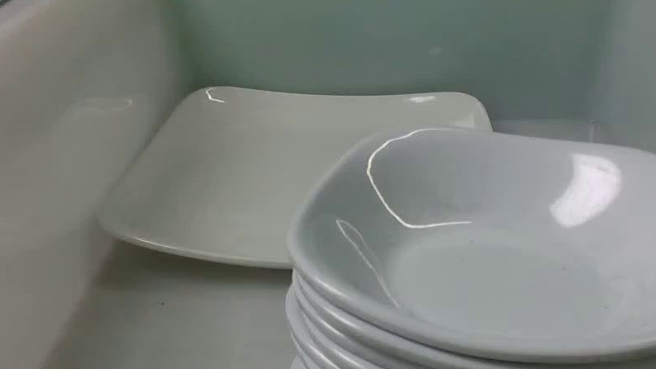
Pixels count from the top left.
Does point (577, 279) fall at a range of less than 100 mm from the camera?

No.

Checking: how far is point (523, 270) from my camera right now?

233 mm.

What is the depth value of point (447, 65)?

599 mm.

What's the distance from my viewpoint to point (316, 35)?

599 mm.

